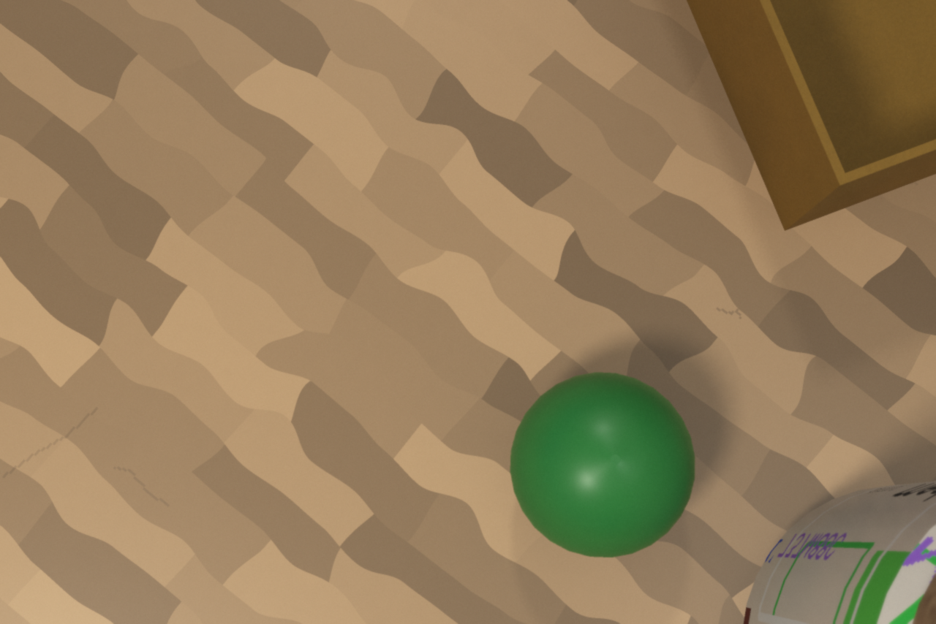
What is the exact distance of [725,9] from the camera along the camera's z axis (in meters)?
0.315

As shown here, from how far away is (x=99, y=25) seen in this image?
33.2cm

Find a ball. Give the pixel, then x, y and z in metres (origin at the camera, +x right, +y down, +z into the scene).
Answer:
(602,465), at (0.027, 0.031, 0.280)

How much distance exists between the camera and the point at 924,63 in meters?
0.335

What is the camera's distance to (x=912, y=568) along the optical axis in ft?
0.735

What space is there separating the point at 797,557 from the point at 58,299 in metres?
0.175

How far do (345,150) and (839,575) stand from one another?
150 mm

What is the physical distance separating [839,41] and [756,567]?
5.01 inches

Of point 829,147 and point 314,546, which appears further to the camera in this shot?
point 314,546

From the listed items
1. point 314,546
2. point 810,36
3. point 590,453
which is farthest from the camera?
point 810,36

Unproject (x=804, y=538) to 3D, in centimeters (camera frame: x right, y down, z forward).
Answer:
(7.1, 4.8, 29.4)

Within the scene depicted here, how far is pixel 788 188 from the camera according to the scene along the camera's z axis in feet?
1.040

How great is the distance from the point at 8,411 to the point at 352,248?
0.087 m

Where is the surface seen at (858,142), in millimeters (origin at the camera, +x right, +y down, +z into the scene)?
(93, -41, 331)

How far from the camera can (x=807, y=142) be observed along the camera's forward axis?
29.6 cm

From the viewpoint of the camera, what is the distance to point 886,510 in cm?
26.1

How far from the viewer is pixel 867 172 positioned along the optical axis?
0.287 meters

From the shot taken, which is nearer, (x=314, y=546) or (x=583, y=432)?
(x=583, y=432)
